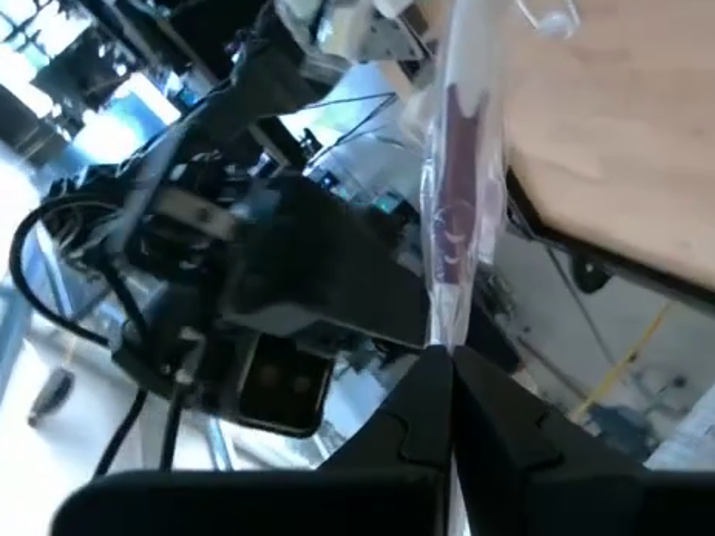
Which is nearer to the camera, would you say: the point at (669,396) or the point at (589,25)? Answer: The point at (589,25).
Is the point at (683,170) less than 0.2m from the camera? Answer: Nope.
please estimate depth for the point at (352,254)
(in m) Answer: About 0.181m.
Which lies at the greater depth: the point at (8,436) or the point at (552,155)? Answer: The point at (8,436).
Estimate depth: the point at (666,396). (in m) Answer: About 3.459m.
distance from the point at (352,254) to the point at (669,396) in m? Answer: About 4.065m.
